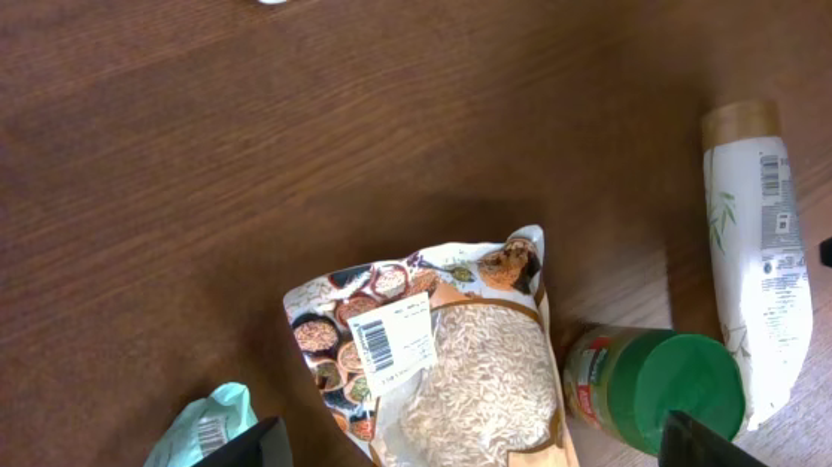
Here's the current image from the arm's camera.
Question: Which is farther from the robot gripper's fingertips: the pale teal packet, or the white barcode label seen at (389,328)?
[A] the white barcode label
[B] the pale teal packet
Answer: [B] the pale teal packet

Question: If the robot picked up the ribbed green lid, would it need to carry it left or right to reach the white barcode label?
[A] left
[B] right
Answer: [A] left

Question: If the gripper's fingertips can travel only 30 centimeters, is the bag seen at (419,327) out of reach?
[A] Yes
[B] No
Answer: [B] No

